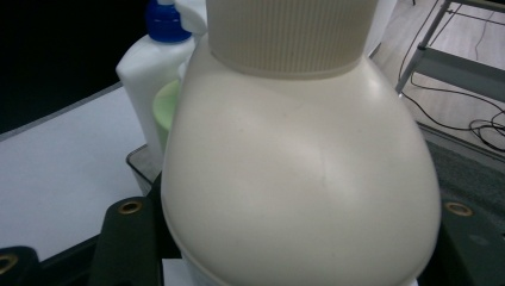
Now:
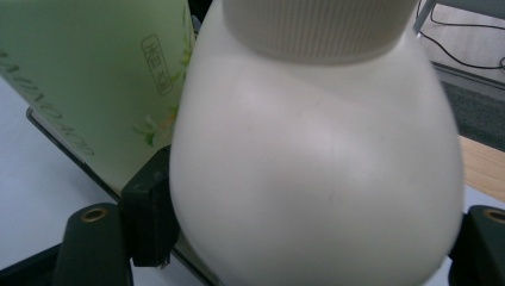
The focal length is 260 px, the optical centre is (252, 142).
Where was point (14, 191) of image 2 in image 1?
[94, 211]
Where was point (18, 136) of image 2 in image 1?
[92, 170]
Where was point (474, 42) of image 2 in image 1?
[448, 105]
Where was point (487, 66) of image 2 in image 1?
[459, 127]
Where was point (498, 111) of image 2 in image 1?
[468, 168]
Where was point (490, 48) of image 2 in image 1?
[460, 112]
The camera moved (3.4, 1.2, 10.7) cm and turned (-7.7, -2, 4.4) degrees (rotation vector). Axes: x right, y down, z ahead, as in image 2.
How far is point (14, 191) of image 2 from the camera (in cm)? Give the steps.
Same point in image 1: (94, 211)
Lens distortion: small
Without the rotation = (94, 211) rotated by (7.7, 2, -4.4) degrees = (115, 185)
Disparity in x = 115 - 14 = 101 px
Pixels from centre = 115 - 252 = -137 px
Depth = (focal length * move right - pixels from centre * move ahead) / disparity = (260 * 3.4 - (-137) * 10.7) / 101 = (884 - (-1465.9)) / 101 = 2349.9 / 101 = 23.3 cm
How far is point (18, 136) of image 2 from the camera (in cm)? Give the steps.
Same point in image 1: (92, 170)
Lens distortion: small
Without the rotation = (92, 170) rotated by (7.7, 2, -4.4) degrees = (107, 146)
Disparity in x = 107 - 18 = 89 px
Pixels from centre = 107 - 252 = -145 px
Depth = (focal length * move right - pixels from centre * move ahead) / disparity = (260 * 3.4 - (-145) * 10.7) / 89 = (884 - (-1551.5)) / 89 = 2435.5 / 89 = 27.4 cm
